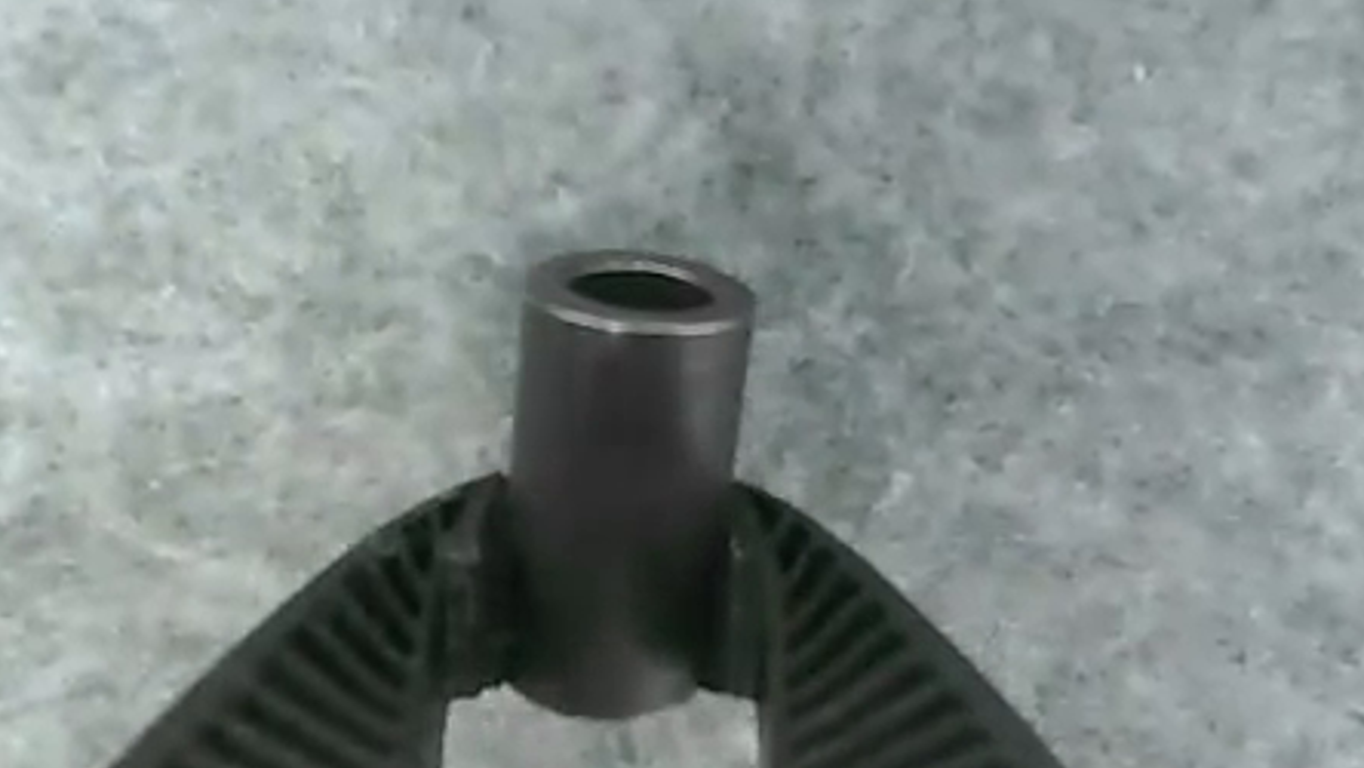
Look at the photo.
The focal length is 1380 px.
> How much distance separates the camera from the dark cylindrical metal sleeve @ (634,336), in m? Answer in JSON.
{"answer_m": 0.11}
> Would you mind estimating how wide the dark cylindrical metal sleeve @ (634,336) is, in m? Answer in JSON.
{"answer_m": 0.02}
